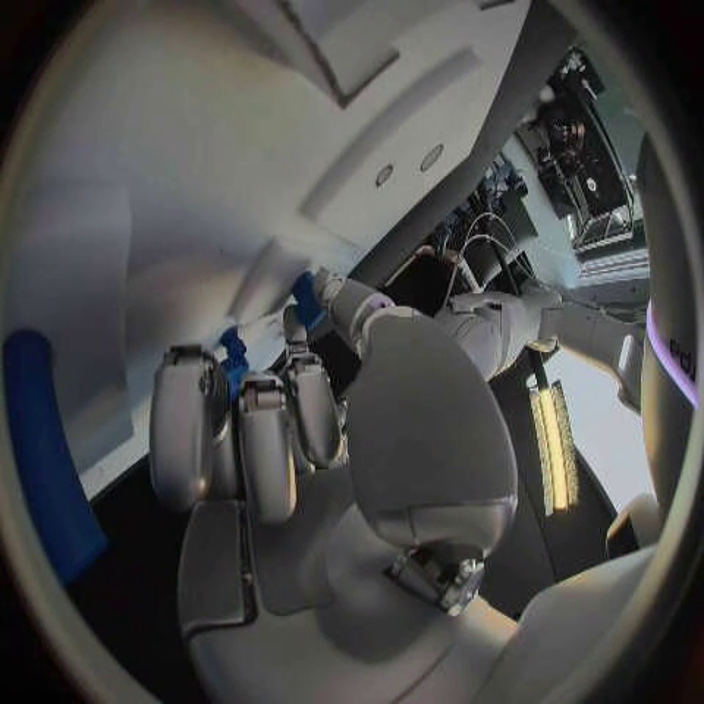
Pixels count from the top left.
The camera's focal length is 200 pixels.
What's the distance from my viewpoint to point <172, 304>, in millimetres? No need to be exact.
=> 59 millimetres
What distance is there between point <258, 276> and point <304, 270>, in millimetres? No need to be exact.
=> 41 millimetres
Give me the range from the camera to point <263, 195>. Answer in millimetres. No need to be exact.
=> 60 millimetres
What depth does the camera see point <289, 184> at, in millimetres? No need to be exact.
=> 65 millimetres
